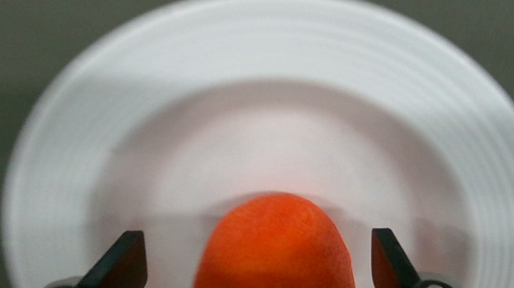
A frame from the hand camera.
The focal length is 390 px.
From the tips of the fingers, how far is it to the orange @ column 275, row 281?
About 0.037 m
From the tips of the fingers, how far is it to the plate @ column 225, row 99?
About 0.068 m
